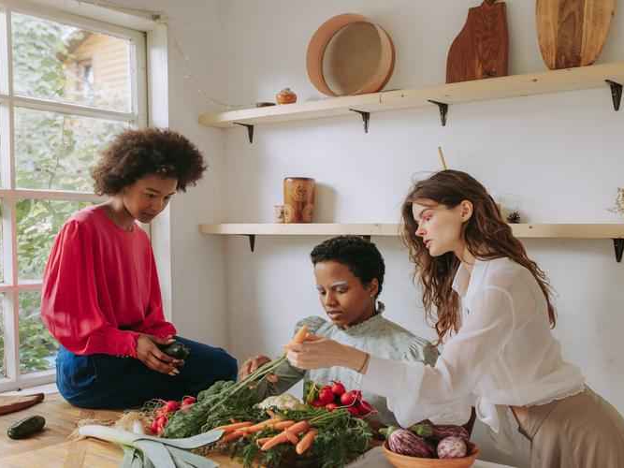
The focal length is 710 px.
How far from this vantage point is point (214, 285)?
133 inches

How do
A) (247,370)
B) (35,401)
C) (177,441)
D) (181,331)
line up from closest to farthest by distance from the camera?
1. (177,441)
2. (247,370)
3. (35,401)
4. (181,331)

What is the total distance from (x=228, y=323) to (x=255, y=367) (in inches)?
52.1

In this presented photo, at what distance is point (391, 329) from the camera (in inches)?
85.4

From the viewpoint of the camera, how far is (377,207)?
290 centimetres

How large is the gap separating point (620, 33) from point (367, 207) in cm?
113

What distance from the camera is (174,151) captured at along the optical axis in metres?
2.53

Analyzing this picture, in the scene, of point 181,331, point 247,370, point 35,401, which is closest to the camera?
point 247,370

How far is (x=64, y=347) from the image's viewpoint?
2.50 metres

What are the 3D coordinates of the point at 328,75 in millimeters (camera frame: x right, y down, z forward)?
(70, -663, 2968)

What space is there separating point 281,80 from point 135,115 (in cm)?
68

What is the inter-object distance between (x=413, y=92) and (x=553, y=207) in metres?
0.64

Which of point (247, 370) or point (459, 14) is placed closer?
point (247, 370)

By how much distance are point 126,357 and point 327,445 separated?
3.80 feet

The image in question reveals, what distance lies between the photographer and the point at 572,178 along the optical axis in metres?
2.43

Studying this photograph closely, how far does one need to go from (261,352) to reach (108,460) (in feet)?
5.26

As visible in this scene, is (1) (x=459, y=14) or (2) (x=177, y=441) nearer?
(2) (x=177, y=441)

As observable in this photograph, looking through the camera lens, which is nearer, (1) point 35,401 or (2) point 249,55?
(1) point 35,401

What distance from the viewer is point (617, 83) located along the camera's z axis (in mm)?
2298

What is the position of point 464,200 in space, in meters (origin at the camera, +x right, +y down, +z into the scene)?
(0.39, -0.09, 1.82)

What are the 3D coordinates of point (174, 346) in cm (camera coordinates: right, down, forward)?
(-48, 39, 247)

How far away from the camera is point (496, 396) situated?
5.67 ft

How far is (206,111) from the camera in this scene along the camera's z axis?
3308 millimetres
